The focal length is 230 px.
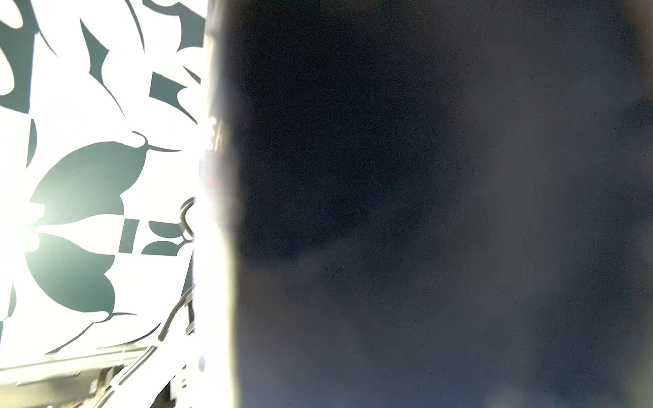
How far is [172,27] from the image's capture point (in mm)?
475

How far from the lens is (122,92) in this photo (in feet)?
1.511

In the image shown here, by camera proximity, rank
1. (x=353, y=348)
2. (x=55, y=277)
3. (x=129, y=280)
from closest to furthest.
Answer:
(x=353, y=348), (x=55, y=277), (x=129, y=280)

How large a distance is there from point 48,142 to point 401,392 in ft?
2.135

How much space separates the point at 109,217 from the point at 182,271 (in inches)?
8.24

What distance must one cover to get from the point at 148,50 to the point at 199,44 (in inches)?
3.91

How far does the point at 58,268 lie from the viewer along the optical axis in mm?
471

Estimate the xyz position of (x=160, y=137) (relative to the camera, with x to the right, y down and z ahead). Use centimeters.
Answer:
(-34.9, -14.3, 51.3)

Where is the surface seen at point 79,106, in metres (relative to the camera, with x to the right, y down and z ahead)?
(-0.451, -0.175, 0.434)

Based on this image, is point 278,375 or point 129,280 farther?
point 129,280

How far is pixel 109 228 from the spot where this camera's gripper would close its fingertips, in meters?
0.618

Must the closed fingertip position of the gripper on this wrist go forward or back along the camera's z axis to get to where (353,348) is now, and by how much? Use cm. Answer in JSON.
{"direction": "back", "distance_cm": 1.8}

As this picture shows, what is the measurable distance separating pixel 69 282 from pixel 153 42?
1.661ft

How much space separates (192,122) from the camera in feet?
1.763

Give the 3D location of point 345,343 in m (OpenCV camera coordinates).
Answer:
(0.012, 0.056, 0.099)

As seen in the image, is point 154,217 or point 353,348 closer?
point 353,348

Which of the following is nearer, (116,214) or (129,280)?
(116,214)

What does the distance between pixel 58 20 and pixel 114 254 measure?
427mm

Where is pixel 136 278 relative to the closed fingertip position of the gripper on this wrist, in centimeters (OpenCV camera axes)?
(-44.8, 11.9, 47.3)

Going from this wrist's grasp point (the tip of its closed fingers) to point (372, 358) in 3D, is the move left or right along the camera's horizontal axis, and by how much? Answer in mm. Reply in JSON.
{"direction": "right", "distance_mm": 26}

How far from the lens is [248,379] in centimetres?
11.8

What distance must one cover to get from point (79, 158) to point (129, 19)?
27.0 centimetres

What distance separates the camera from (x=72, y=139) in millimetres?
439

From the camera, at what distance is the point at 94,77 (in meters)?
0.434

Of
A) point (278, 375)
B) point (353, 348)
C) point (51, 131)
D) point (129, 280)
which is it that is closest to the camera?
point (353, 348)

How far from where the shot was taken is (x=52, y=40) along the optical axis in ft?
1.309

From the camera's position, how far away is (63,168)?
0.441 meters
